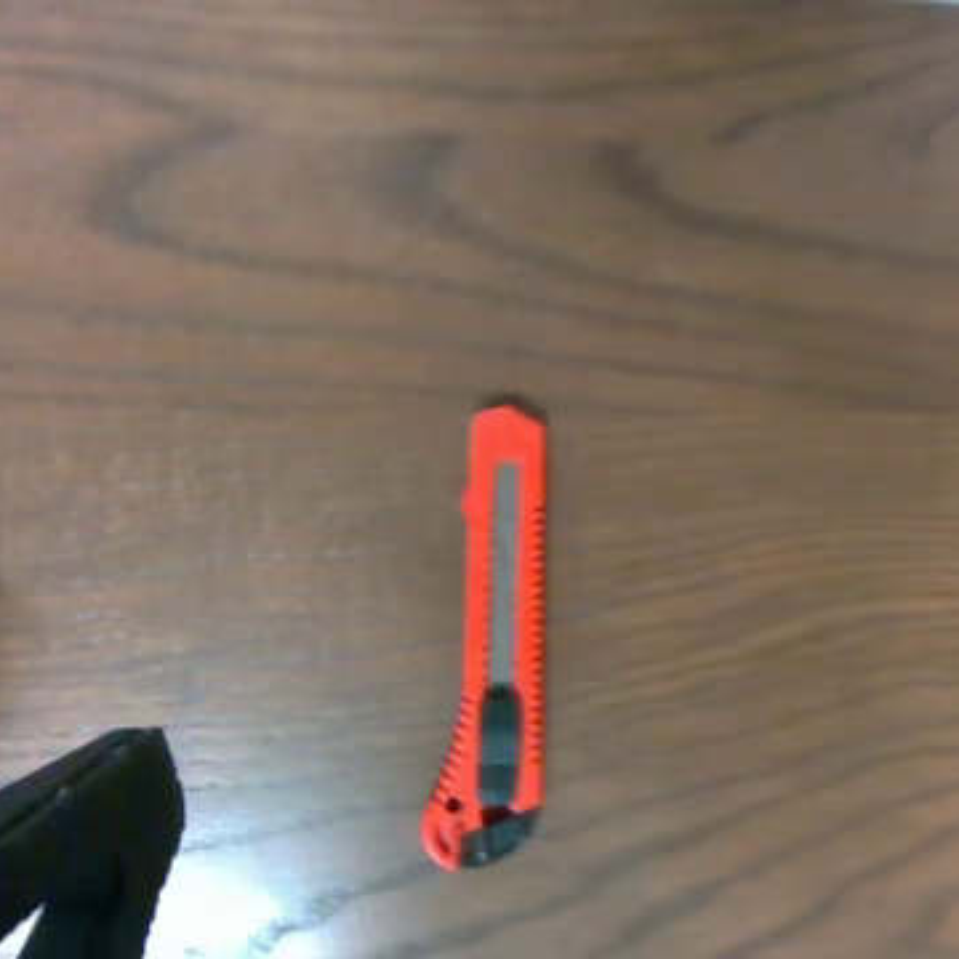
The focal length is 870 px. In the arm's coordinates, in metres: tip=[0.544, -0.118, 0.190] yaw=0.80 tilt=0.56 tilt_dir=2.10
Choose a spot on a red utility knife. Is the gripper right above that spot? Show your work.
Red utility knife: at (486, 803)
Going straight down, the gripper lands at: (489, 643)
Gap right in the image ≈ -0.001 m
Gap up in the image ≈ -0.051 m
Image right, in the arm's axes = (cos(yaw), sin(yaw)) = (cos(0.80), sin(0.80)) = (0.697, 0.717)
Image up, in the arm's axes = (-sin(yaw), cos(yaw)) = (-0.717, 0.697)
Move = gap right × image right + gap up × image up = -0.001 × (0.697, 0.717) + (-0.051) × (-0.717, 0.697) = (0.036, -0.036) m
Goal = tip + move = (0.544, -0.118) + (0.036, -0.036) = (0.580, -0.154) m
Distance to move = √(0.036² + (-0.036)²) = 0.051 m
Lined up (within 0.02 m)? 0.051 ≥ 0.02, so no
